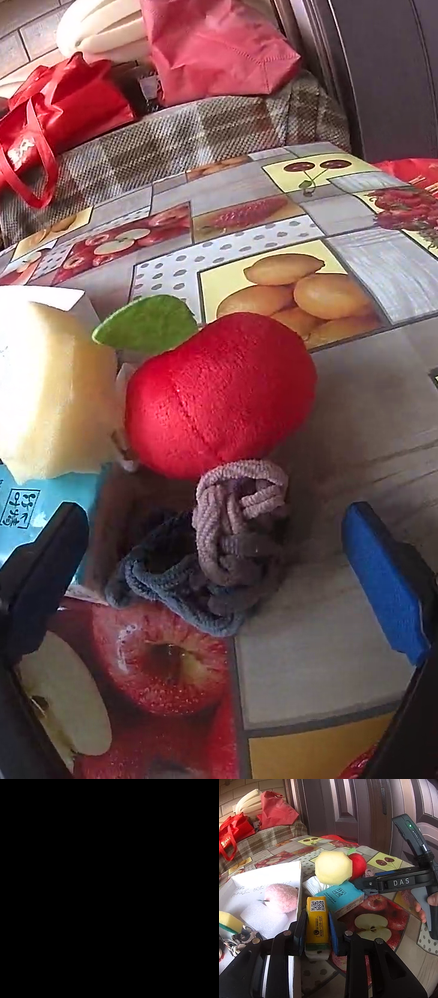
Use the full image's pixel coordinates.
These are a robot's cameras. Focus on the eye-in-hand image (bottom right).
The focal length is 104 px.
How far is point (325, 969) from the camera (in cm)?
10.3
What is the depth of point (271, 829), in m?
0.577
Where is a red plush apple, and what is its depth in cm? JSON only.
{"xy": [359, 864], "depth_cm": 18.9}
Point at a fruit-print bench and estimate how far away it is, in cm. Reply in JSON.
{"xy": [382, 907], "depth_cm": 16.1}
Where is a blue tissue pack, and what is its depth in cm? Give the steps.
Pixel: (339, 898)
Edges: (333, 885), (350, 910)
Apparent size = sqrt((350 - 333)^2 + (910 - 885)^2) = 30 px
True size ≈ 5.0 cm
Distance = focal length * true size / apparent size = 104 * 5.0 / 30 = 17.3 cm
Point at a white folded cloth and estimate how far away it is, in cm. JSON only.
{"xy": [312, 885], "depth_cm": 18.7}
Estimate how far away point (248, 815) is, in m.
0.520
